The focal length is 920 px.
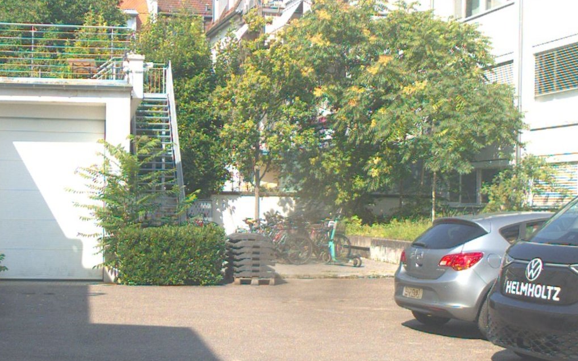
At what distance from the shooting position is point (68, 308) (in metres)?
13.0

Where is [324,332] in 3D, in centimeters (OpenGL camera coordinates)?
(43, -176, -1115)

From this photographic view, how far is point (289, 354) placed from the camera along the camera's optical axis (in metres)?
9.49

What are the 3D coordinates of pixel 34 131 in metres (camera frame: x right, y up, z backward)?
(-5.51, 1.01, -19.52)

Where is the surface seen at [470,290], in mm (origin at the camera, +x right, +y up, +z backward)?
(2105, -1224, -10911)

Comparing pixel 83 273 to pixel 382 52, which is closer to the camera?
pixel 83 273

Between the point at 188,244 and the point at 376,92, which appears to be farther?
the point at 376,92

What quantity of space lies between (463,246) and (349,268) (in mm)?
10293

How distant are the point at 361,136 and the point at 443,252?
15054mm

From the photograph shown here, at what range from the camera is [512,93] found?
28.7 meters

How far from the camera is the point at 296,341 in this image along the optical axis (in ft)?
34.1

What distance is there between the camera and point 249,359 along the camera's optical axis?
356 inches

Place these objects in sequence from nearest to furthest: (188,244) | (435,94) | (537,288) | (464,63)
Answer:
(537,288)
(188,244)
(435,94)
(464,63)

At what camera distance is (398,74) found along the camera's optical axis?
85.9 feet

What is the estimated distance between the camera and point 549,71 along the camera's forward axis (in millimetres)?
27673

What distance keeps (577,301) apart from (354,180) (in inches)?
759

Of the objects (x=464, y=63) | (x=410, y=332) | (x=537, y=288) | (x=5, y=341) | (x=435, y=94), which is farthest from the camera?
(x=464, y=63)

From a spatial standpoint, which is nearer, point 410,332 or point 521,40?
point 410,332

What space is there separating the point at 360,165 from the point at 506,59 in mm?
5649

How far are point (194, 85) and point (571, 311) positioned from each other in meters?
23.4

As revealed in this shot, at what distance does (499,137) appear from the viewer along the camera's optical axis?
2482 cm

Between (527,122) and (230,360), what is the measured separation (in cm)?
2077

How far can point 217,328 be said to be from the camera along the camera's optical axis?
11209 mm
